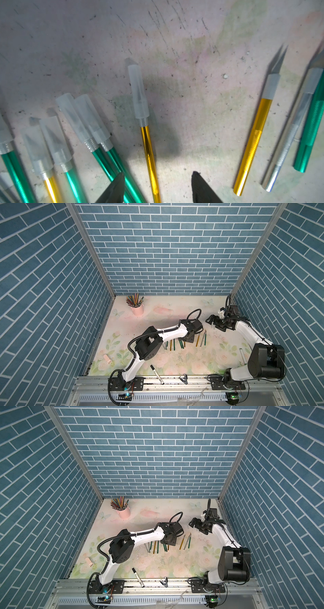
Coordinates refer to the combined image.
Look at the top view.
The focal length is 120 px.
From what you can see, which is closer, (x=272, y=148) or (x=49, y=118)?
(x=49, y=118)

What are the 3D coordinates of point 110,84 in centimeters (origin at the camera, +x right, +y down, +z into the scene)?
(-4.4, -1.3, 9.7)

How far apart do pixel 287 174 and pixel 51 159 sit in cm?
23.6

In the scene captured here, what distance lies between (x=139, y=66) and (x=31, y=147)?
116mm

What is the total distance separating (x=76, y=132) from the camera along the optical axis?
0.326 feet

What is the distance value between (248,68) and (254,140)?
60mm

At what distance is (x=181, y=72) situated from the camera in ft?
0.328

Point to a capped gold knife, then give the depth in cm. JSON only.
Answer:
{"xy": [149, 150], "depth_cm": 10.3}

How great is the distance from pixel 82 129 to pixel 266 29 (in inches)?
6.79

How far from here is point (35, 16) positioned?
0.285 ft

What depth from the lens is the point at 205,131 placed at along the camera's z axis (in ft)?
0.357

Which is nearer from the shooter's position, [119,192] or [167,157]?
[119,192]

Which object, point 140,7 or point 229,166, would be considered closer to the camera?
point 140,7

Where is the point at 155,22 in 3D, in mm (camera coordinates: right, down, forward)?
(-5, -58, 93)

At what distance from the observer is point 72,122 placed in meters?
0.098

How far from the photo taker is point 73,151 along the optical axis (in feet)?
0.339

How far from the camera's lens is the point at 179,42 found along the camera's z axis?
3.80 inches

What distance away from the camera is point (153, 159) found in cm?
10.7
